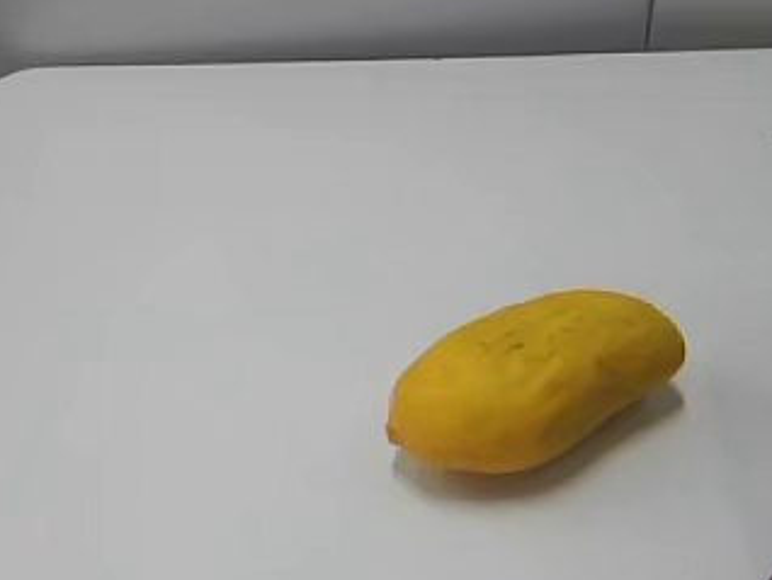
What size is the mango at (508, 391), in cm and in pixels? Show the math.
True size: about 11.9 cm
Edges: (398, 447), (665, 314)
Apparent size = sqrt((665 - 398)^2 + (447 - 314)^2) = 298 px
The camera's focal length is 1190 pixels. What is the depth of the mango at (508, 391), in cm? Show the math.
Distance = focal length * true size / apparent size = 1190 * 11.9 / 298 = 47.5 cm
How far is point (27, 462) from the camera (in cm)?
49.3
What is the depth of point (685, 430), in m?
0.482
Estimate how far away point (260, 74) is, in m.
0.693
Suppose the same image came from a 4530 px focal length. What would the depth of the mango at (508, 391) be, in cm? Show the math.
Distance = focal length * true size / apparent size = 4530 * 11.9 / 298 = 180.9 cm
